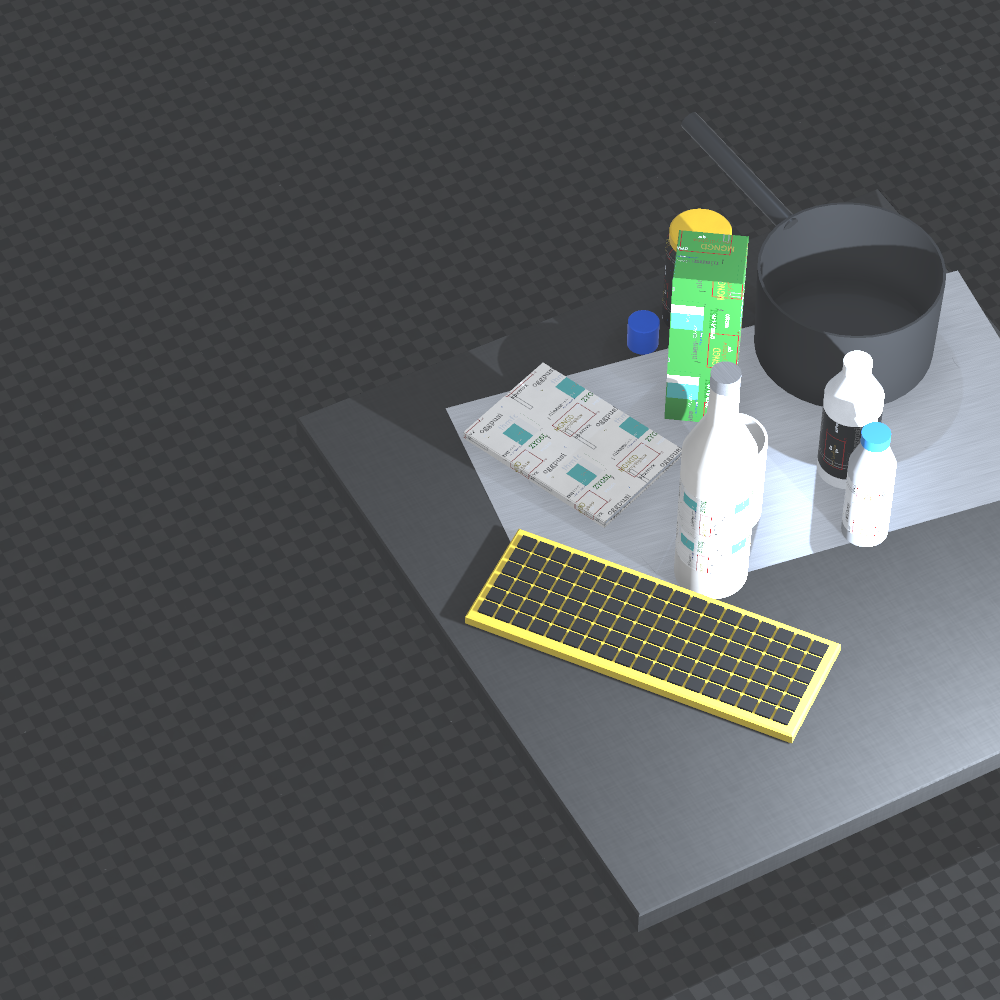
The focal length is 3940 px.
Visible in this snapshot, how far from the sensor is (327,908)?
189.25 inches

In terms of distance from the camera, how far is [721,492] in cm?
389.8

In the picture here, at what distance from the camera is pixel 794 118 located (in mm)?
5719

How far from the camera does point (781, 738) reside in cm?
390.4

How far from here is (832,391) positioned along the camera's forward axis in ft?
13.265

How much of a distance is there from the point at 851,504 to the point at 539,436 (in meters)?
0.348

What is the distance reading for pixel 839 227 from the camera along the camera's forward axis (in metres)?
4.260

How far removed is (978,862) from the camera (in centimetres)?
486.0

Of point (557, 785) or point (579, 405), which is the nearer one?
point (557, 785)

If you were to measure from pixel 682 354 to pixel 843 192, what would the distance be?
1.572 m

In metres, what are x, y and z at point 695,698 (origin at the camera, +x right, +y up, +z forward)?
(0.195, -0.198, 3.923)

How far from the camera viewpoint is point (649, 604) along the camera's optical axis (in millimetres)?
3997

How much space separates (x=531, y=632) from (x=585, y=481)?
0.214 metres

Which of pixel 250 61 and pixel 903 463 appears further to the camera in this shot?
pixel 250 61

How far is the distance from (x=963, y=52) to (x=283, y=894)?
1.788 meters

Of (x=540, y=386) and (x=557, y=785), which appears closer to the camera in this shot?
(x=557, y=785)

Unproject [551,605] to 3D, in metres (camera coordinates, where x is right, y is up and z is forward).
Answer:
(0.052, -0.107, 3.995)
